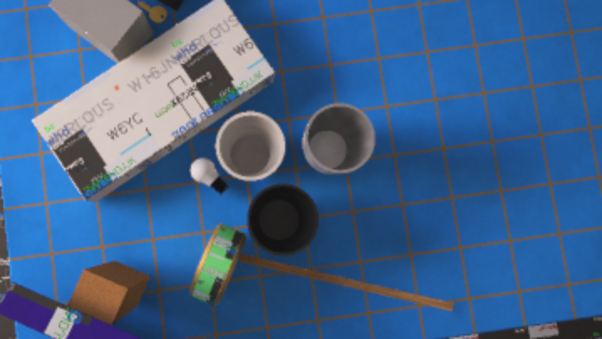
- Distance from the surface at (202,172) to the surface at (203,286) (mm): 132 mm
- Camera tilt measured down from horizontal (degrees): 83°
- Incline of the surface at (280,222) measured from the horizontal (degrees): 0°
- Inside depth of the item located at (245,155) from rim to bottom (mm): 78 mm
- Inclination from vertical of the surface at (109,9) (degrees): 90°
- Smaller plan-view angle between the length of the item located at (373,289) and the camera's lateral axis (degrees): 13°
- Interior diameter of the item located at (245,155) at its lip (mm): 65 mm
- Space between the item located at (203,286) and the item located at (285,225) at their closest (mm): 10 mm
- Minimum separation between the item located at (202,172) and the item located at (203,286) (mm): 36 mm
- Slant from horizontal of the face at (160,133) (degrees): 0°
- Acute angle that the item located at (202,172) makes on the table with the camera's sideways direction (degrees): 42°
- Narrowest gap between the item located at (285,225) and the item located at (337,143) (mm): 28 mm
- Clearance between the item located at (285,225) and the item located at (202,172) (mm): 41 mm
